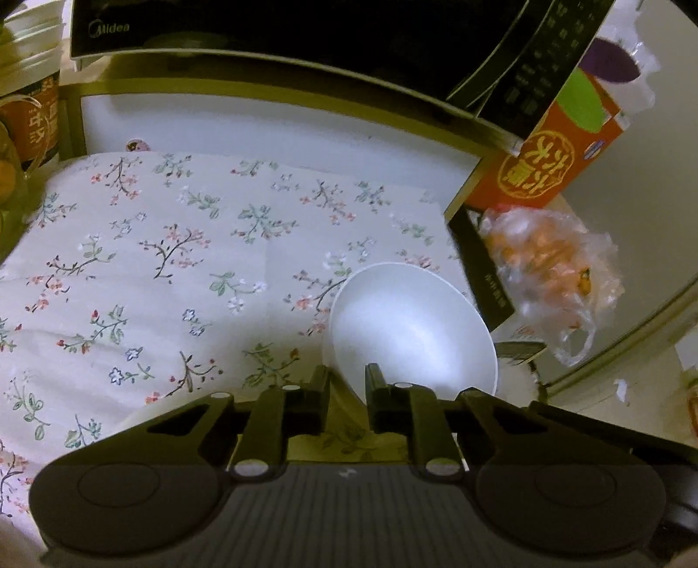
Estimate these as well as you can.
* **range to the spot at (455, 267):** 30.5 centimeters
* **camera-to-spot at (287, 291) distance:** 23.0 centimeters
* **black microwave pixel:** (305, 31)
* **pixel of the red box:** (549, 166)
* **floral tablecloth in frame:** yes
* **est. distance the white bowl at (410, 331) to the spot at (621, 296):** 57.4 centimeters
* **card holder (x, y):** no card holder visible
